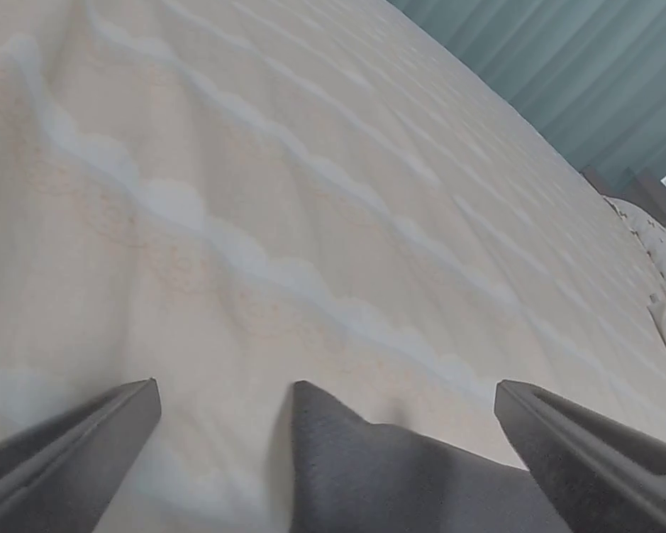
viewer distance to point (245, 248) ... 12.8 centimeters
viewer distance to point (322, 223) ... 16.1 centimeters
viewer distance to point (103, 350) ... 8.3 centimeters
viewer distance to point (268, 218) ... 14.2 centimeters
viewer distance to point (25, 352) ... 7.0 centimeters
